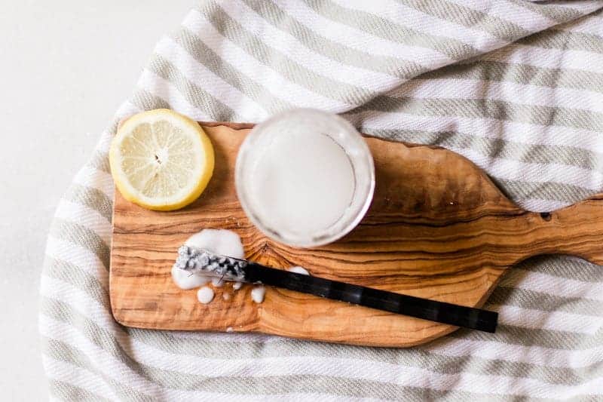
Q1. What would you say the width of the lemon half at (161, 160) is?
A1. Around 57mm

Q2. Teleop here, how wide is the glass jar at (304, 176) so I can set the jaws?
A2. Around 74mm

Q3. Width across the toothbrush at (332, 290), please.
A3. Around 10mm

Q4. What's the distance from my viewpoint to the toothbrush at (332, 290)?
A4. Around 547mm

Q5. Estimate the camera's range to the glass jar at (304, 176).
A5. Around 530mm

